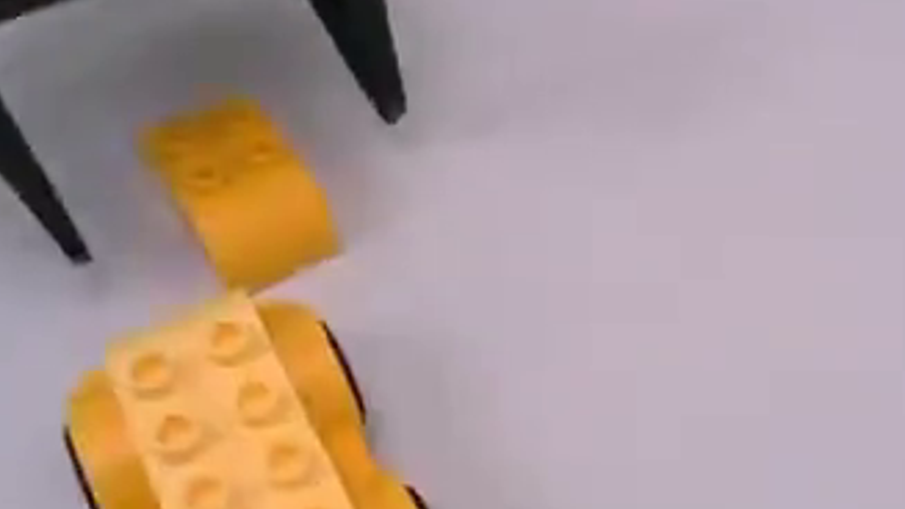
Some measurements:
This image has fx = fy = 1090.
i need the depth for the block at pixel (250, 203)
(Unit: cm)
27.7 centimetres
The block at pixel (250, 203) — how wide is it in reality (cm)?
3.2 centimetres
